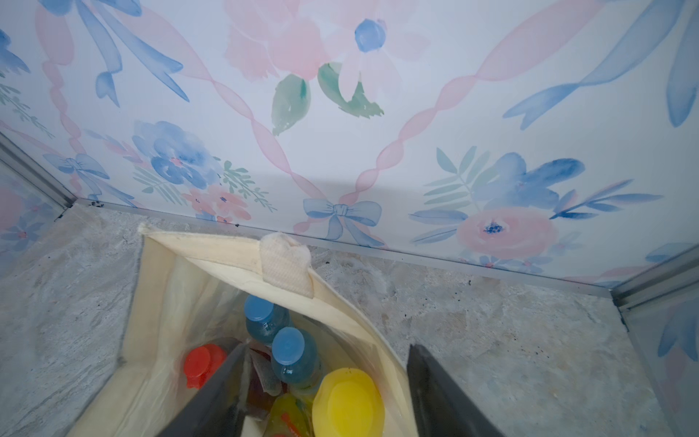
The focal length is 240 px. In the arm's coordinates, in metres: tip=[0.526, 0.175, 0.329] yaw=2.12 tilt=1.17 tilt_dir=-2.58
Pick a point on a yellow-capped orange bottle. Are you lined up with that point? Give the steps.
Yellow-capped orange bottle: pixel (348, 401)
Where the gripper would land if lowered vertically: (339, 391)
Gap right in the picture ≈ 0.005 m
Gap up in the picture ≈ -0.005 m
Picture right, in the arm's axes = (cos(yaw), sin(yaw)) = (cos(2.12), sin(2.12)) = (-0.522, 0.853)
Picture up, in the arm's axes = (-sin(yaw), cos(yaw)) = (-0.853, -0.522)
Move = gap right * picture right + gap up * picture up = 0.005 * (-0.522, 0.853) + (-0.005) * (-0.853, -0.522) = (0.002, 0.007) m
Target = tip + move = (0.526, 0.175) + (0.002, 0.007) = (0.528, 0.182) m
Distance to move = sqrt(0.002^2 + 0.007^2) = 0.007 m
Lined up (within 0.02 m)? 0.007 < 0.02, so yes
